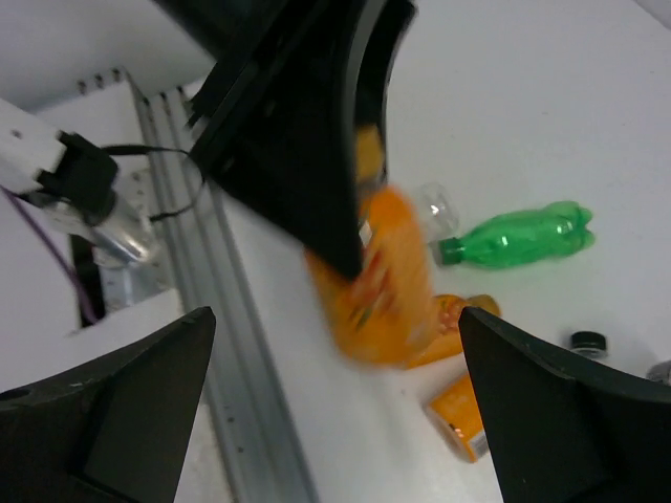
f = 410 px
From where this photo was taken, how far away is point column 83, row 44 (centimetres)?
Approximately 66.3cm.
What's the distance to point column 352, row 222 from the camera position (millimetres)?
Depth: 180mm.
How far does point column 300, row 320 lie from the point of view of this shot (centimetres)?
Its depth is about 47.2cm.
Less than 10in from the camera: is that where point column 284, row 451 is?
No.
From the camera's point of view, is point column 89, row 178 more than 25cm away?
Yes.
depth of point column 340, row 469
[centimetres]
Somewhere near 40.1cm.
